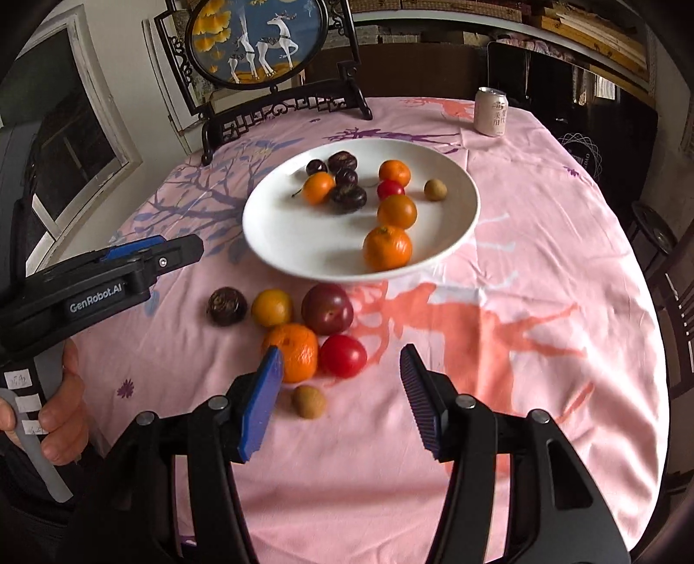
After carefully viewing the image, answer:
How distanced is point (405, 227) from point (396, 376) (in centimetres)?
13.6

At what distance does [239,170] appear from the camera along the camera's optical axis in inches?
16.93

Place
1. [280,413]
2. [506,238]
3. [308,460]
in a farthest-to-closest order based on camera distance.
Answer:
[506,238]
[280,413]
[308,460]

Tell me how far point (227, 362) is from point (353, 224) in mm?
184

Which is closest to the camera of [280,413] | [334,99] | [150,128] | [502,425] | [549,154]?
[502,425]

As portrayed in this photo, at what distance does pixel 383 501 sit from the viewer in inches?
4.92

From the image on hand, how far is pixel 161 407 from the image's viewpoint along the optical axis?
0.183 metres

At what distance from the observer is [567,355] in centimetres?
14.9

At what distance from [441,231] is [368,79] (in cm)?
110.3

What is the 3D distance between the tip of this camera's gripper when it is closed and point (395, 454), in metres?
0.086

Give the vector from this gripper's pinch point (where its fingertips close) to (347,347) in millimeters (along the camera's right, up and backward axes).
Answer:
(1, -6, -47)

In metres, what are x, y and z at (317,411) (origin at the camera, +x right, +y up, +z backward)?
(-0.017, -0.084, -0.161)

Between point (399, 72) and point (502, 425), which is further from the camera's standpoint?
point (399, 72)

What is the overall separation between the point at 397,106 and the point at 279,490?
70.1cm

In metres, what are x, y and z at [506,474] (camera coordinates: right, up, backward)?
(0.106, -0.125, -0.116)

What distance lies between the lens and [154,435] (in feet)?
0.183

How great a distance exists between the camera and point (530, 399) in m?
0.145

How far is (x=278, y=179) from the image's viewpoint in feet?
1.064

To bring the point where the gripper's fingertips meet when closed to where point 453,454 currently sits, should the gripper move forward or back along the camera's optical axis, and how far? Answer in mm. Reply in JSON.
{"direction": "back", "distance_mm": 67}

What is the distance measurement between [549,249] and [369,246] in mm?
195

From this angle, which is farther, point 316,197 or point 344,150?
point 344,150

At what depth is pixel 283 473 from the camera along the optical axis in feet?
0.482

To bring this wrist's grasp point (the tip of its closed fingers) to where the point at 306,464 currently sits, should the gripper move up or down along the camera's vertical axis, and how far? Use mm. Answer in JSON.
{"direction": "down", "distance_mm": 87}

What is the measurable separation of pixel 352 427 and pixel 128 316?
302 mm

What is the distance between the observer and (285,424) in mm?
171

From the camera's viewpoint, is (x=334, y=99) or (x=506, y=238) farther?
(x=334, y=99)

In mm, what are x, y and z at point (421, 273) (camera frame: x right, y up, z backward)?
(70, 8, -231)
